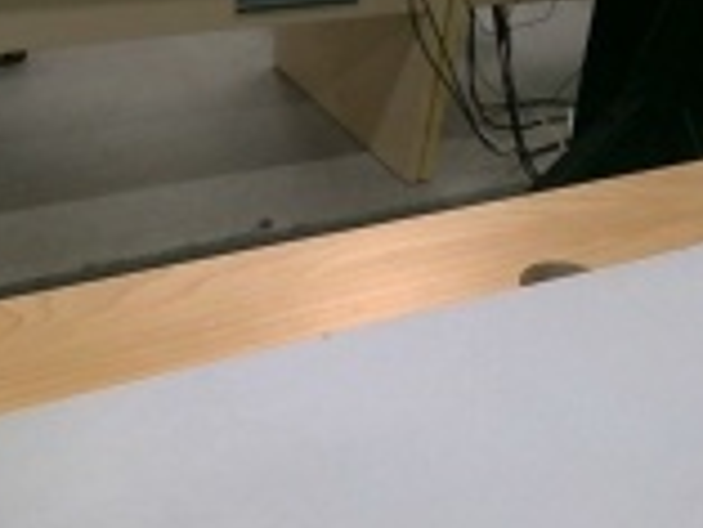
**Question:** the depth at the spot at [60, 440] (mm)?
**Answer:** 329

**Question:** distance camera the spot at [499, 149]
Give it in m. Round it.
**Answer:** 1.92

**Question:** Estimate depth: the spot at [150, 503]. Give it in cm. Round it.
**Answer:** 31

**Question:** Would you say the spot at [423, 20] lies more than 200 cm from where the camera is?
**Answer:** no

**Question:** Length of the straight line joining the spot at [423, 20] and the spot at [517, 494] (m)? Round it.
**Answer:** 1.41

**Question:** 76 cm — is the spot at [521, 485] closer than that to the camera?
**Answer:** yes

